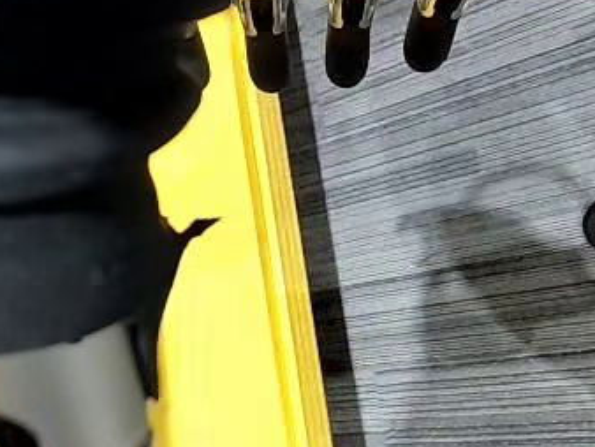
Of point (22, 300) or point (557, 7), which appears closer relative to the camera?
point (22, 300)

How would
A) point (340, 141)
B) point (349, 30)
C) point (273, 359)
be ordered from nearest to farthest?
point (349, 30)
point (273, 359)
point (340, 141)

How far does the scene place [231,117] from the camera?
0.427m

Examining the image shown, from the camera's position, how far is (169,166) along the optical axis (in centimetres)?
44.6

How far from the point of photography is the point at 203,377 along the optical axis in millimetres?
431

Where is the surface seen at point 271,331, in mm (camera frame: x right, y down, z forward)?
(-19, 81, 414)

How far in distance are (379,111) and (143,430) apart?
0.504 metres

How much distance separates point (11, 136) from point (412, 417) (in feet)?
1.787

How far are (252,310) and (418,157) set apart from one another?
231mm

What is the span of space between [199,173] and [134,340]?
379 mm

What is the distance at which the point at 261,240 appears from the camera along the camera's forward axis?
0.421m

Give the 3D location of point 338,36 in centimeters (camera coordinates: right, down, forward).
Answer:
(1.2, -5.5, 15.2)

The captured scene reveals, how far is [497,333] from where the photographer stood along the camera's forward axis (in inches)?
19.67

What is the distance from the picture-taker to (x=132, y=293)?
0.205ft

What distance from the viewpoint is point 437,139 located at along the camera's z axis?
51.8 cm

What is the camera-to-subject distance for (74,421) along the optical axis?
0.211 ft

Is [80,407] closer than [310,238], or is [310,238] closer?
[80,407]

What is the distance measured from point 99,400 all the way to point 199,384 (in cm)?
38.5

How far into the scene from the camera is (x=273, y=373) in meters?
0.413

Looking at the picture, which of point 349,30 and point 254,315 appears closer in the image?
point 349,30

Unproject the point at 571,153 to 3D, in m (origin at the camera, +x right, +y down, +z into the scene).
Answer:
(0.246, -0.063, 0.467)

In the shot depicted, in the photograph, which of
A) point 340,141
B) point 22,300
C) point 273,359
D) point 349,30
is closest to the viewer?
point 22,300

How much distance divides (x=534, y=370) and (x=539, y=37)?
0.994 ft
